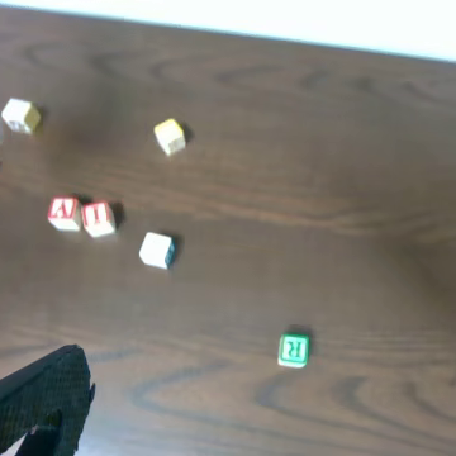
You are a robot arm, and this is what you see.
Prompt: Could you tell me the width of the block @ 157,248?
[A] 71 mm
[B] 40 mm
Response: B

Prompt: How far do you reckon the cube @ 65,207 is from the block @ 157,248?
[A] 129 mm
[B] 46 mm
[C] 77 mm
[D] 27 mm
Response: A

